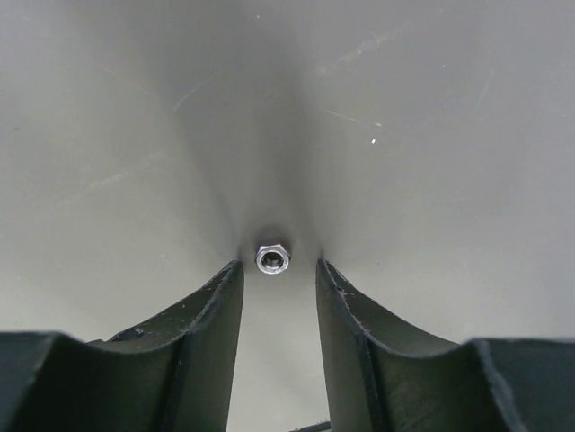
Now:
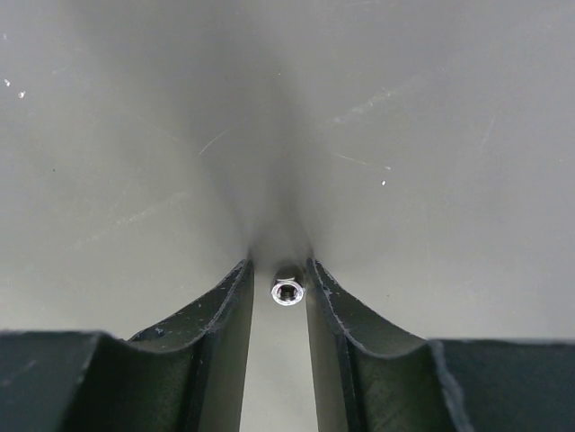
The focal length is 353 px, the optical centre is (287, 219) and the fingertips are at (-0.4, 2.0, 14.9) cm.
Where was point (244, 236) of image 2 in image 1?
[226, 204]
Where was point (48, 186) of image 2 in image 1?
[12, 147]
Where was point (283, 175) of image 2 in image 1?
[266, 133]
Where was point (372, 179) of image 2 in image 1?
[361, 137]
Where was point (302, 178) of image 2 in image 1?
[286, 137]
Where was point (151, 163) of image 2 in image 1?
[122, 120]
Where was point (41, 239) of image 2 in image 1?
[10, 206]
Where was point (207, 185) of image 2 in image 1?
[184, 146]
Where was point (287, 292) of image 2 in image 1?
[273, 260]
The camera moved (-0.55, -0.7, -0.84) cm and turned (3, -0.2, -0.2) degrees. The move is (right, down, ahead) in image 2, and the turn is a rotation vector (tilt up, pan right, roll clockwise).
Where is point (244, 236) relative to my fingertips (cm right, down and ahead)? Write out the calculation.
Same point in image 1: (226, 204)
Lens distortion: small
Corrected for the turn = (226, 204) rotated by (-3, 0.2, 0.2) degrees = (227, 222)
Parallax in x = 227 - 244 = -17 px
Pixels from centre = 227 - 287 = -60 px
Depth = (focal length × move right - pixels from centre × move ahead) / parallax = (353 × (-0.55) - (-60) × (-0.84)) / (-17) = (-194.15 - 50.4) / (-17) = -244.55 / (-17) = 14.4 cm
Right of the camera = (x - centre x) × depth / focal length = (244 - 287) × 14.4 / 353 = -1.8 cm
Down from the camera = (y - centre y) × depth / focal length = (236 - 219) × 14.4 / 353 = 0.7 cm
From the fingertips = (right, down, depth) - fingertips = (-1.8, 0.7, 14.4) - (-0.4, 2.0, 14.9) = (-1.4, -1.3, -0.5) cm
If I closed now, would that point be between the fingertips? maybe
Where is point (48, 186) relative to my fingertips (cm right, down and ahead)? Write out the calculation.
Same point in image 1: (12, 147)
Lens distortion: small
Corrected for the turn = (12, 147) rotated by (-3, 0.2, 0.2) degrees = (17, 165)
Parallax in x = 17 - 48 = -31 px
Pixels from centre = 17 - 287 = -270 px
Depth = (focal length × move right - pixels from centre × move ahead) / parallax = (353 × (-0.55) - (-270) × (-0.84)) / (-31) = (-194.15 - 226.8) / (-31) = -420.95 / (-31) = 13.6 cm
Right of the camera = (x - centre x) × depth / focal length = (48 - 287) × 13.6 / 353 = -9.2 cm
Down from the camera = (y - centre y) × depth / focal length = (186 - 219) × 13.6 / 353 = -1.3 cm
From the fingertips = (right, down, depth) - fingertips = (-9.2, -1.3, 13.6) - (-0.4, 2.0, 14.9) = (-8.8, -3.3, -1.3) cm
If I closed now, would that point be between the fingertips? no
